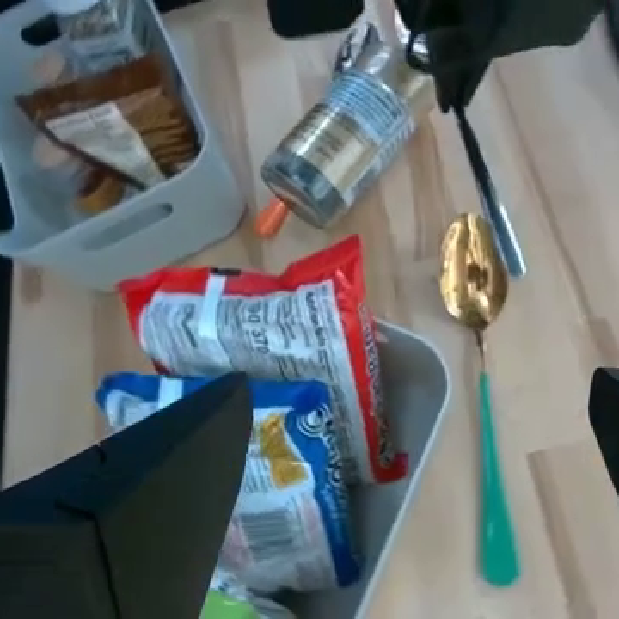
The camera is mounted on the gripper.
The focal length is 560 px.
Input: With x increasing rightward, is the step dx from the image centre to the green handle at x=499, y=552 positive? Format: JSON
Output: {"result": "yes"}
Input: If the robot's leftward approach in the camera view was meant to end in line with the green handle at x=499, y=552, which error did it make, overshot or stopped short? Format: JSON
Output: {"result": "overshot"}
Input: If the image were flipped top to bottom before planning, on which side, right or left, would the teal-handled spoon at x=473, y=269 appear? Format: JSON
Output: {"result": "right"}
